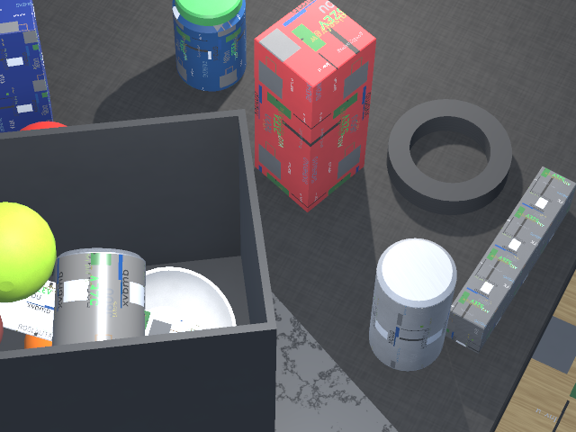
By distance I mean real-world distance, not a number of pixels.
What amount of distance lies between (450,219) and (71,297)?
39.5 centimetres

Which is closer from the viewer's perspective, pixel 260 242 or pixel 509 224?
pixel 260 242

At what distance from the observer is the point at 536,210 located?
144.3 cm

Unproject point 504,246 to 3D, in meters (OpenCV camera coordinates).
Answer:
(0.191, 0.027, 1.422)

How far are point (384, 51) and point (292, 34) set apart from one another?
0.254 meters

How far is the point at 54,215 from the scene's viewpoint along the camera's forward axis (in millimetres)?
1365

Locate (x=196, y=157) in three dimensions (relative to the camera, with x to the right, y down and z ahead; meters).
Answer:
(-0.075, -0.048, 1.321)

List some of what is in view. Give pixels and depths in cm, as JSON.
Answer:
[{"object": "can", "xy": [411, 303], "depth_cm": 130.5}]

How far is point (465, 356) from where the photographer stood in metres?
1.415

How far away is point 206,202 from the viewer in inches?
54.28

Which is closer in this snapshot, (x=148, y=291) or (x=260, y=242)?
(x=260, y=242)

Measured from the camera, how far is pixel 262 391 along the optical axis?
4.140ft

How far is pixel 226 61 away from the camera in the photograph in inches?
60.03

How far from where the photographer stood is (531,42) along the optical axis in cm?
160.3

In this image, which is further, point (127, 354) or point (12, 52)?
point (12, 52)

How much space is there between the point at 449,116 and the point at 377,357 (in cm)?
25.8

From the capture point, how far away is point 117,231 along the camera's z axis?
140.0cm

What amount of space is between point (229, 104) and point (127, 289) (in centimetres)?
33.3
